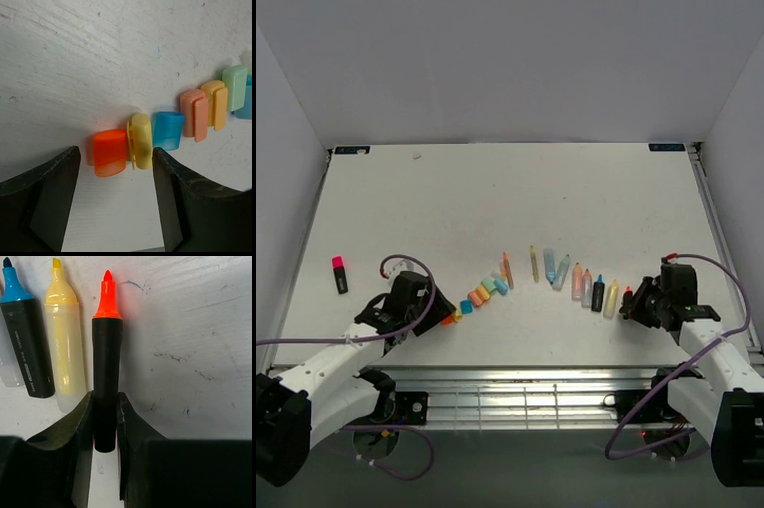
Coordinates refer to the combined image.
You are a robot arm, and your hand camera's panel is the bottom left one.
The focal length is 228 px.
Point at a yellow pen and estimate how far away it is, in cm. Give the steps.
Pixel: (64, 346)
Endpoints: (47, 337), (81, 333)
Apparent size = √((81 − 47)² + (337 − 333)²) = 34 px
Physical size ≈ 2.3 cm
Distance = focal length × physical size ÷ apparent size = 228 × 2.3 ÷ 34 = 15.4 cm
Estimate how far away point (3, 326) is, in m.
0.168
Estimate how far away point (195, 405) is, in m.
0.135
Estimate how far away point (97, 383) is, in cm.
11.8
